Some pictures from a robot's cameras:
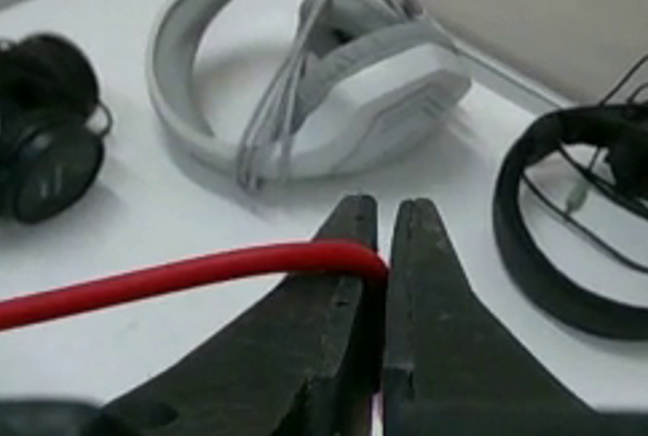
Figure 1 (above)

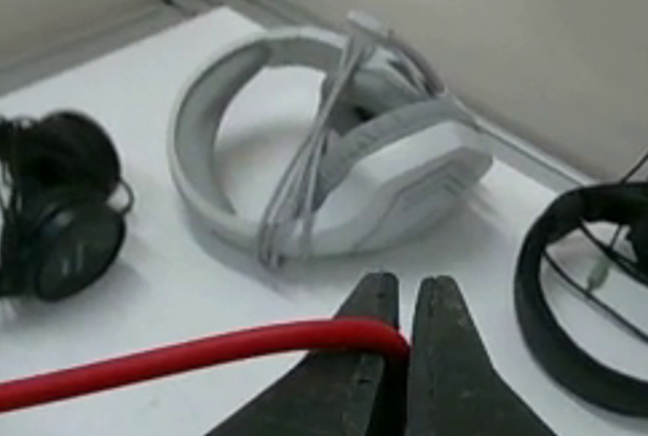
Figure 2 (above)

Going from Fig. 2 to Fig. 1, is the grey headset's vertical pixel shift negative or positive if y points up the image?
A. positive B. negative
A
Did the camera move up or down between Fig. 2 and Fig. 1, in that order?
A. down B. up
A
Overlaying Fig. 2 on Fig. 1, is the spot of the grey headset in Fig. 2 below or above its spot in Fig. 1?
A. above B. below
B
